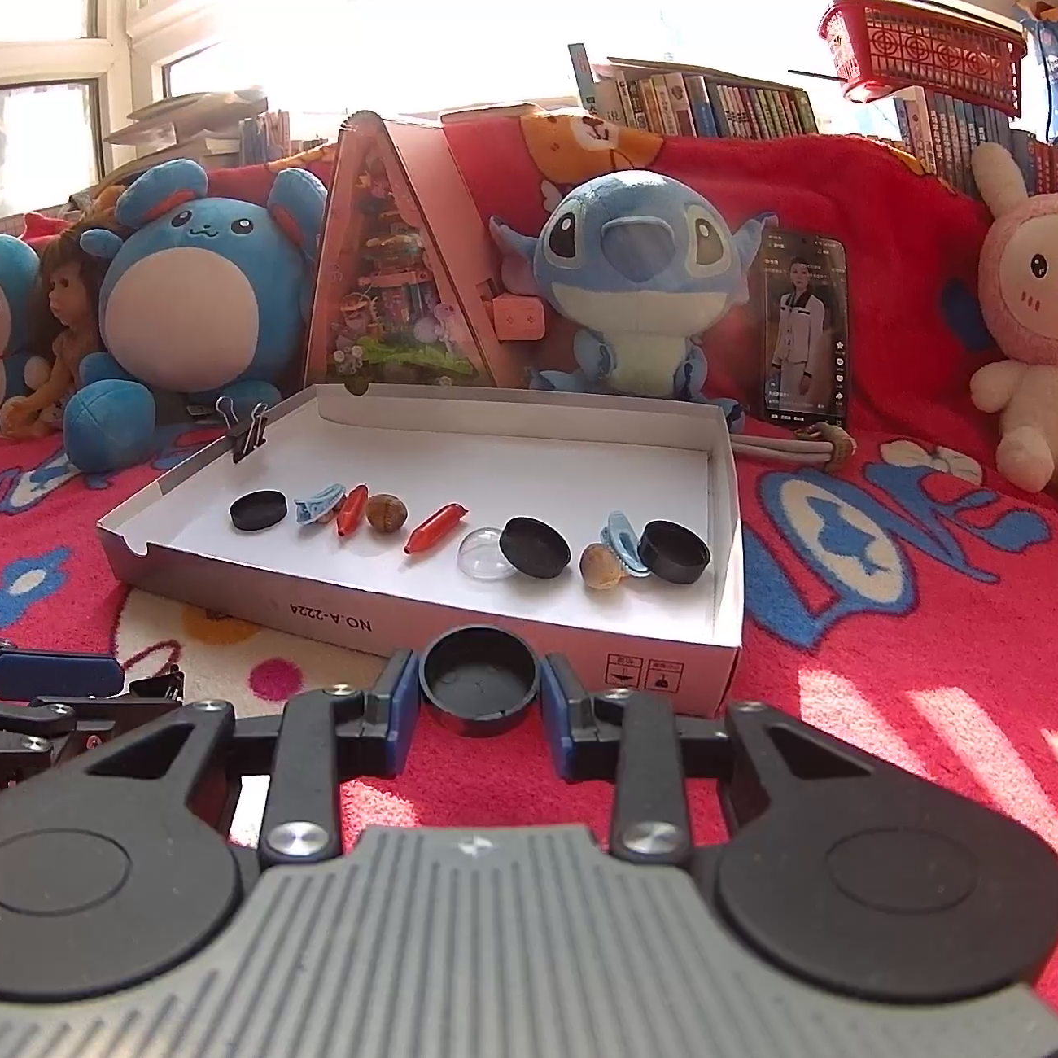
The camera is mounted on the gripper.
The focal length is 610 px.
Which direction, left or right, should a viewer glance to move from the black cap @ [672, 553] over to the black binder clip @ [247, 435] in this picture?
left

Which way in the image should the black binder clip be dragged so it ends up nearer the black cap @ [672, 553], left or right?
right

